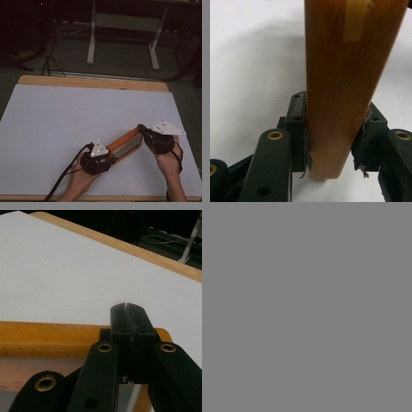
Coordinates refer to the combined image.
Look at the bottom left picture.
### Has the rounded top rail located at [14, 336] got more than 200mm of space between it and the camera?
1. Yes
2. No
2. No

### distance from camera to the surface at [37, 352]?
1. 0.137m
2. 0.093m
2. 0.093m

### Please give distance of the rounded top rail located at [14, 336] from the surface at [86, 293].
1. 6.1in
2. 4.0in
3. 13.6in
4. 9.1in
4. 9.1in

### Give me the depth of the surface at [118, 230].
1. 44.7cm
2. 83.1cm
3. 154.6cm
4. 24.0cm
3. 154.6cm

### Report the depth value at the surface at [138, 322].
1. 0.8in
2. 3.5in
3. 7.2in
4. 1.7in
2. 3.5in

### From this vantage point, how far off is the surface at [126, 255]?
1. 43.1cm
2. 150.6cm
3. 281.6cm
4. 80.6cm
1. 43.1cm

